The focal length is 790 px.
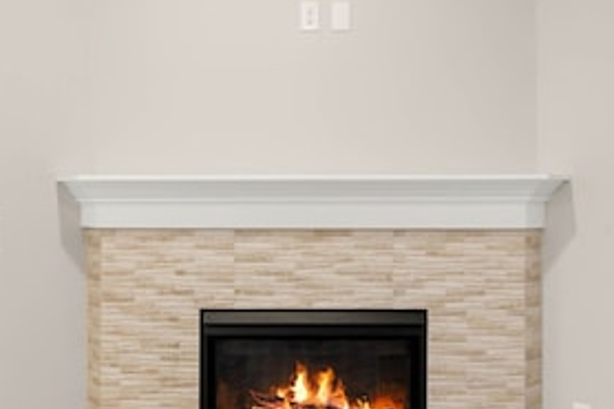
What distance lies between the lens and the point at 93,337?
9.76 feet

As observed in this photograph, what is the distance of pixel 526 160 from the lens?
120 inches

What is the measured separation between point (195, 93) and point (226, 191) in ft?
1.44

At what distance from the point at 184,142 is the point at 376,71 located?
0.78 meters

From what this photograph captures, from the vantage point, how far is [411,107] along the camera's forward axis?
3028 millimetres

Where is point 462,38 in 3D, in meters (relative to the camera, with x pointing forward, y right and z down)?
(3.03, 0.60, -0.63)

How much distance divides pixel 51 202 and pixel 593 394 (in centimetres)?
210

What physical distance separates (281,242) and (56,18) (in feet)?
3.89

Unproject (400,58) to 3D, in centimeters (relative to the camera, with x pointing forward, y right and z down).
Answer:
(303, 36, -56)

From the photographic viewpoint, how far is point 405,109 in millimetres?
3028

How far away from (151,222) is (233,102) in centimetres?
56

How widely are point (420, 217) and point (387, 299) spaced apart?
33cm

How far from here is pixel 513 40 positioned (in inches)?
120

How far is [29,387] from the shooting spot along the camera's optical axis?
2.86m

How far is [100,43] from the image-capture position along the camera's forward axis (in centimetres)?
305

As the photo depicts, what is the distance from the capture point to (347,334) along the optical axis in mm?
2947

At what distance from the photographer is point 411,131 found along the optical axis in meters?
3.03

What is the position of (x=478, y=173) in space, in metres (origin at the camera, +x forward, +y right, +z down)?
(3.02, 0.65, -0.12)
